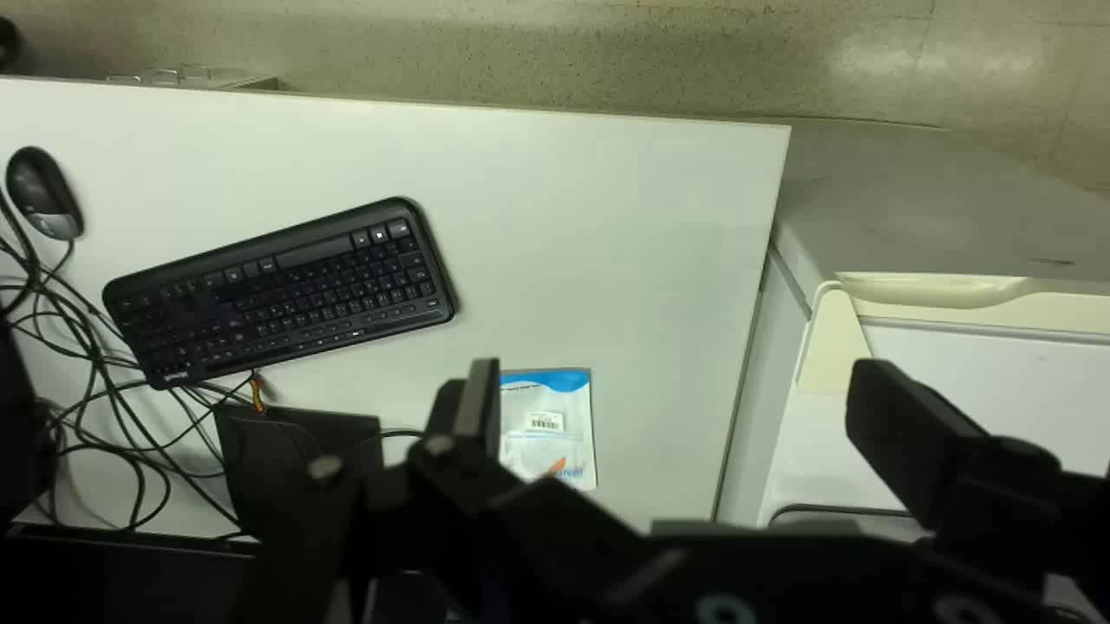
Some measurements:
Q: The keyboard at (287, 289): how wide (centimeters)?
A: 16.7cm
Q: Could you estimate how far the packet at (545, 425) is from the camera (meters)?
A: 0.872m
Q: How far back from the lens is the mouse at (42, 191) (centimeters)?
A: 77.5cm
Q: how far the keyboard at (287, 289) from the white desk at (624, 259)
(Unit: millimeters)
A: 424mm
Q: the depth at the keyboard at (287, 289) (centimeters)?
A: 80.2cm
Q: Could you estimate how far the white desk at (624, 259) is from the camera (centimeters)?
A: 75.6cm
